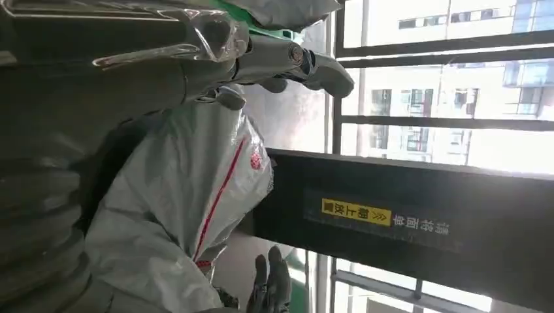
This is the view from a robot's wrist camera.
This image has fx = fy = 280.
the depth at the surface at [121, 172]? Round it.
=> 0.21 m.
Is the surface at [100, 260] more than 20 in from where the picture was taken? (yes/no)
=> no
